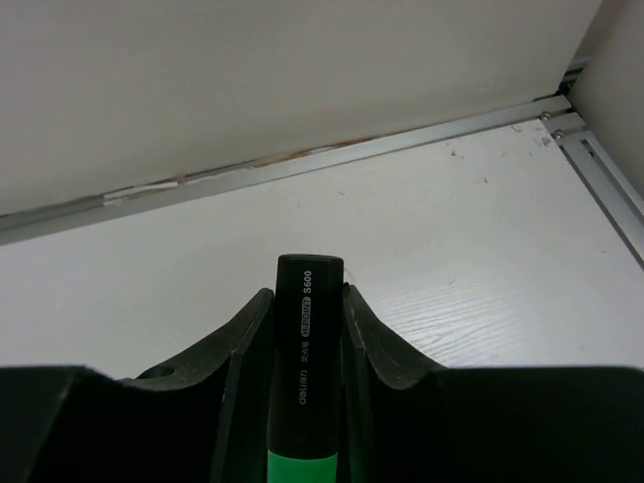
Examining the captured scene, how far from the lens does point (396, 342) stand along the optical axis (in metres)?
0.091

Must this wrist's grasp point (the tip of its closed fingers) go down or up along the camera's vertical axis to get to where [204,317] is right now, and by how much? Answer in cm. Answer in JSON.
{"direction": "down", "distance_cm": 4.7}

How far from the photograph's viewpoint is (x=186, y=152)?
0.417m

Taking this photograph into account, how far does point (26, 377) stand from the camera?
0.034 m

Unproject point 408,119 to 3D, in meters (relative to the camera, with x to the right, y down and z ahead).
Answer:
(0.096, -0.143, 0.454)

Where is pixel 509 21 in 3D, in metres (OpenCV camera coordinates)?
(0.178, -0.214, 0.378)

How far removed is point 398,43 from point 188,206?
0.862 feet

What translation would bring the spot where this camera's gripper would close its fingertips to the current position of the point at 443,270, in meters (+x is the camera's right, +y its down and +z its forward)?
(0.115, 0.005, 0.217)

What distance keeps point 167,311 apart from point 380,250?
20.6 centimetres

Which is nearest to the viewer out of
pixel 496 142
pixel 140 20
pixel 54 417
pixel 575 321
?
pixel 54 417

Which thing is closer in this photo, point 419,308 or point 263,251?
point 419,308

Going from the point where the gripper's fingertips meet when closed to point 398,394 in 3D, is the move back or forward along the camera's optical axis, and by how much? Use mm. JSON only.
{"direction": "back", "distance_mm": 107}

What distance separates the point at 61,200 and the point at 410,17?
40.0 cm

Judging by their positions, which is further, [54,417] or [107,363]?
[107,363]

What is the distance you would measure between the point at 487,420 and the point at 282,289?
0.110m

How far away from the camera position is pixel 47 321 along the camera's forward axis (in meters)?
0.365

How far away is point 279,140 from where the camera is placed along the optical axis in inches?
17.13

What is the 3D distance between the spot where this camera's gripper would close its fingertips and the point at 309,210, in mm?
262

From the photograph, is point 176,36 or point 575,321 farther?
point 575,321

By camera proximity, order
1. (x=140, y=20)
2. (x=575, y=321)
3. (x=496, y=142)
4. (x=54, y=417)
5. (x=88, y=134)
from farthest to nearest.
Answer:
(x=496, y=142) > (x=88, y=134) > (x=575, y=321) > (x=140, y=20) > (x=54, y=417)

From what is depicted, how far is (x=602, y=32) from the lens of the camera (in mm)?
412

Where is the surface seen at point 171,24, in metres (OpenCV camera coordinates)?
(-0.118, -0.170, 0.305)

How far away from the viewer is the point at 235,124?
0.402m

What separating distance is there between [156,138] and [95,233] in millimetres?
119

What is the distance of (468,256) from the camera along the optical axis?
1.217 ft

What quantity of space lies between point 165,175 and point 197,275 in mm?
131

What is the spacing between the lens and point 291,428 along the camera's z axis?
0.132m
